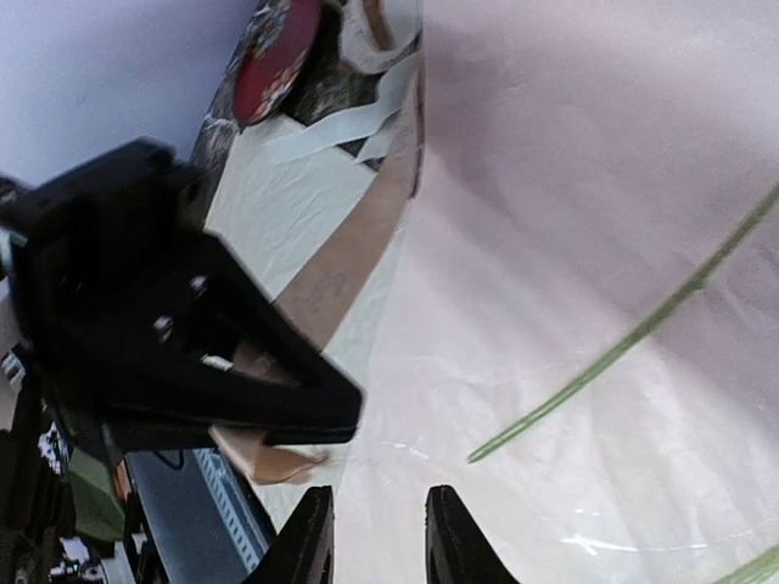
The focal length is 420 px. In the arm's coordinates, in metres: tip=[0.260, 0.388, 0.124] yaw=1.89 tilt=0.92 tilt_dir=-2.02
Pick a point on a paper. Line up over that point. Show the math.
Paper: pixel (601, 134)
Spot straight below the gripper: (545, 431)
Gap right in the image ≈ 0.039 m
Gap up in the image ≈ 0.131 m
Image right, in the arm's axes = (cos(yaw), sin(yaw)) = (cos(1.89), sin(1.89)) = (-0.314, 0.949)
Image up, in the arm's axes = (-sin(yaw), cos(yaw)) = (-0.949, -0.314)
Move = gap right × image right + gap up × image up = 0.039 × (-0.314, 0.949) + 0.131 × (-0.949, -0.314) = (-0.137, -0.004) m
Goal = tip + move = (0.260, 0.388) + (-0.137, -0.004) = (0.123, 0.384) m
Length of the move = √((-0.137)² + (-0.004)²) = 0.137 m
Lined up before moving (within 0.02 m)? 0.137 ≥ 0.02, so no
